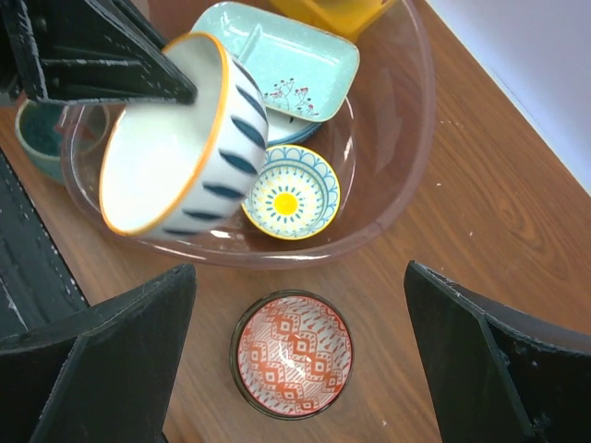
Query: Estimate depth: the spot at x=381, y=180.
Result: 431 mm
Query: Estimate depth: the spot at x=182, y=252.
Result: 293 mm
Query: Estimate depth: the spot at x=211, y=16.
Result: 477 mm
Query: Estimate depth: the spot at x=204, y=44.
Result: 192 mm
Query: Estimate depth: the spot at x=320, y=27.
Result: 528 mm
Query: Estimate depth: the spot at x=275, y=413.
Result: 354 mm
